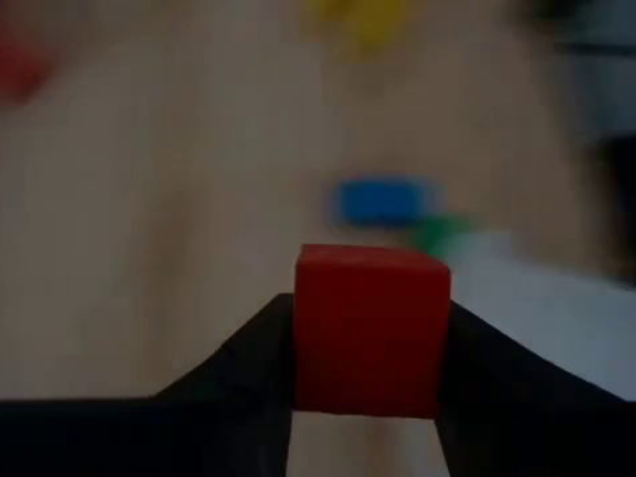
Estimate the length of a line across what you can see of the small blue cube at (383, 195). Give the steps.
Actual size ≈ 3.3 cm
Edges: (383, 178), (383, 225)
Apparent size = 225 − 178 = 47 px
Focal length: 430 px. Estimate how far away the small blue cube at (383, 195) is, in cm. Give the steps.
Depth = focal length × actual size / apparent size = 430 × 3.3 / 47 = 30.2 cm
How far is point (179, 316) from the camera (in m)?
0.255
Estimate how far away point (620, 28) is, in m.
0.423
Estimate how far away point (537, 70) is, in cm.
38.3
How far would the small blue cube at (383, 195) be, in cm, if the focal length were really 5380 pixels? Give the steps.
Depth = focal length × actual size / apparent size = 5380 × 3.3 / 47 = 377.7 cm
